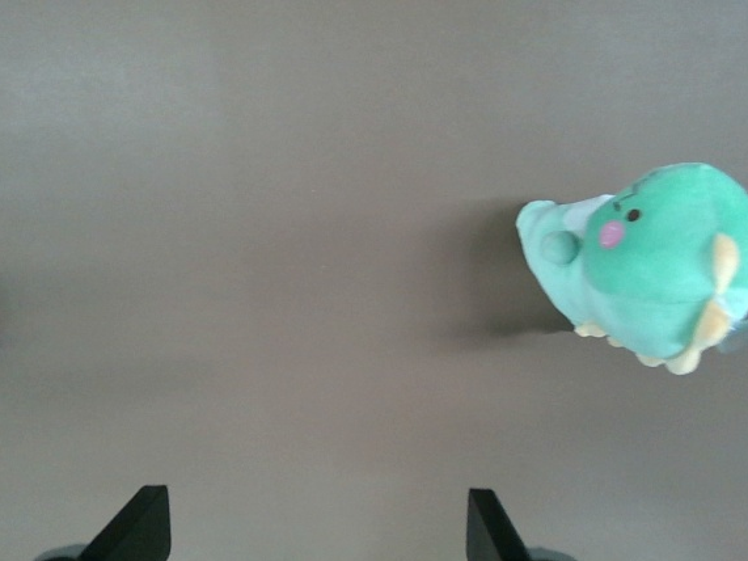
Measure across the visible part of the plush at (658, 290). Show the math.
Physical size: about 12.5 cm
Endpoints: (630, 186), (680, 372)
Apparent size = sqrt((680 - 630)^2 + (372 - 186)^2) = 193 px
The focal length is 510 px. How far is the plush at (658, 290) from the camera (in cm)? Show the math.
Depth = focal length * physical size / apparent size = 510 * 12.5 / 193 = 33.0 cm
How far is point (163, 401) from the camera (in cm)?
51.8
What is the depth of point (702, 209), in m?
0.292
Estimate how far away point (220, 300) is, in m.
0.483
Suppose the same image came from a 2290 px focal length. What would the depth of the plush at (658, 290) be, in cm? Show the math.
Depth = focal length * physical size / apparent size = 2290 * 12.5 / 193 = 148.3 cm
